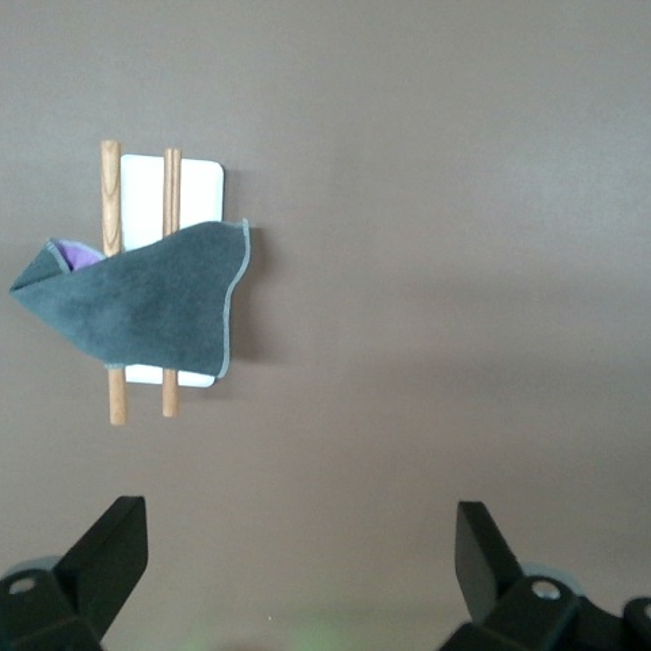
Query: My camera shows the towel @ (149,300); should I move up or down in this frame to point straight at it?
Result: Up
Query: how far is the towel @ (149,300) in front of gripper along the direction its pointing
Result: 28.6 cm
Query: Tell me the sideways distance I'd have to cover to line up with the towel @ (149,300).
Result: Left: 14.8 cm
